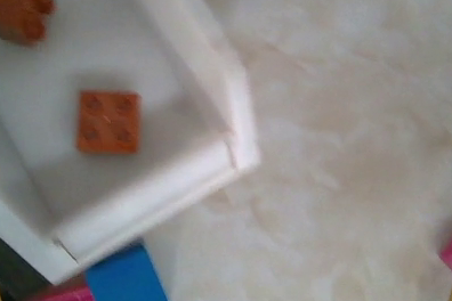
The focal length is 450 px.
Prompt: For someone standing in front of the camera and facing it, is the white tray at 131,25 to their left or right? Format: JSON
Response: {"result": "right"}

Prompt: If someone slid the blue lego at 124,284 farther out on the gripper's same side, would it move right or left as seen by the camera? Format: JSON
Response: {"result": "left"}

